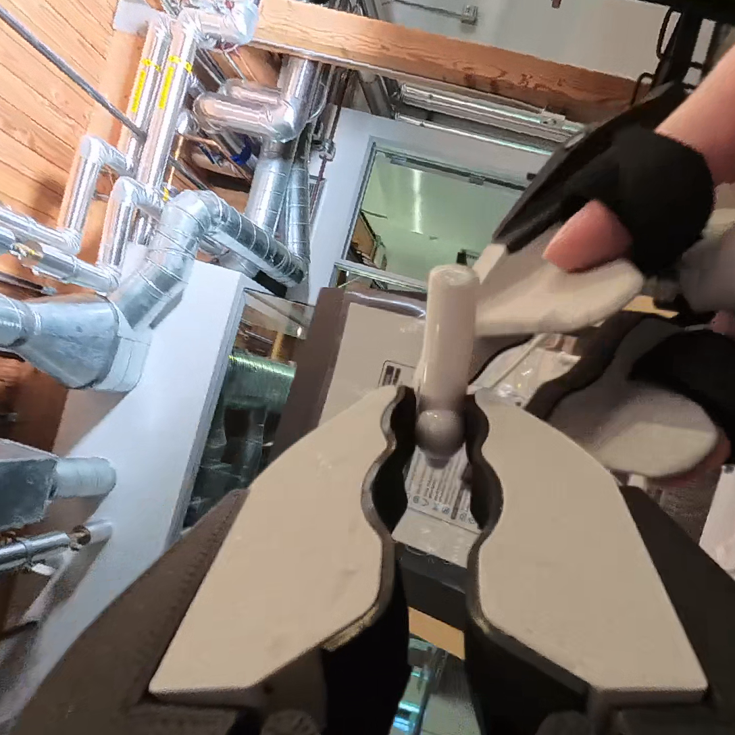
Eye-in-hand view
- How far back from the small white stick at <443, 337> is the spot at <196, 466> along the optical axis in centimetres? No need to be exact.
- ~290 cm
- How far back from the spot at <722, 404> is the spot at <83, 450> along the optical axis in centimetres? No need to be exact.
- ~299 cm
- How far back from the spot at <20, 466> is the spot at <259, 24> along the optical axis in centimetres? No need to be exact.
- ~76 cm
- How far back from the spot at <371, 568> is the spot at <55, 581> along the optical axis in centimetres? No need to be exact.
- ~298 cm
- I'd like to know the distance between the spot at <83, 450> and the small white stick at <443, 337>. Use centimetres. No need to be exact.
- ~339 cm
